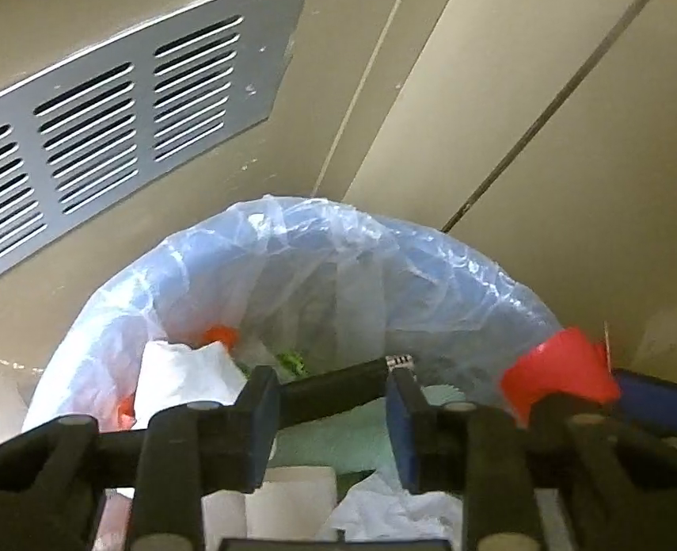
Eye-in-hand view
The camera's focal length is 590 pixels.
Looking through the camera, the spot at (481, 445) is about 9.1 centimetres away.
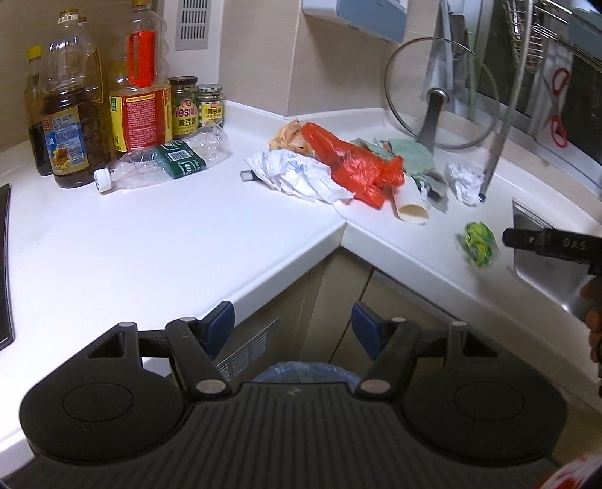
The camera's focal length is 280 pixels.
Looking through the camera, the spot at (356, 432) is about 4.4 centimetres away.
